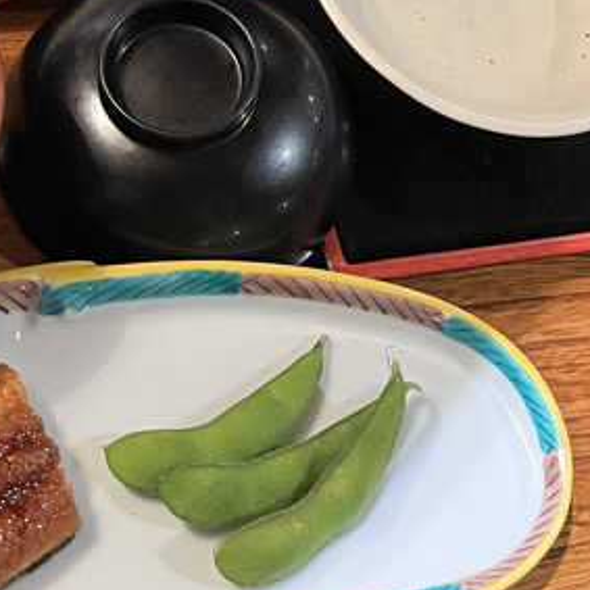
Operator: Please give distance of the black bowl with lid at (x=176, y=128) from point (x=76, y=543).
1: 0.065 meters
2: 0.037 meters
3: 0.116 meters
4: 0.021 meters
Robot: 3
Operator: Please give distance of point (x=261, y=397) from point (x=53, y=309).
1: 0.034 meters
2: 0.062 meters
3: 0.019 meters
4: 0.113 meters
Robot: 2
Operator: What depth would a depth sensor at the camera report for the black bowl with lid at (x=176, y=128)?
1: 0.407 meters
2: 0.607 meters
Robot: 2
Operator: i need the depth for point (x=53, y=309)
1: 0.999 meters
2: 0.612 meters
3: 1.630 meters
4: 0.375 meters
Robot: 2
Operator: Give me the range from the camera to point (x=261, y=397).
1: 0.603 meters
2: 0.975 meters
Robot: 1
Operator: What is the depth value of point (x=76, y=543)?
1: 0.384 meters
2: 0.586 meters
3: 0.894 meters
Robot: 2
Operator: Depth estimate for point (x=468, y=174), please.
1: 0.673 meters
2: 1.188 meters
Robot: 1
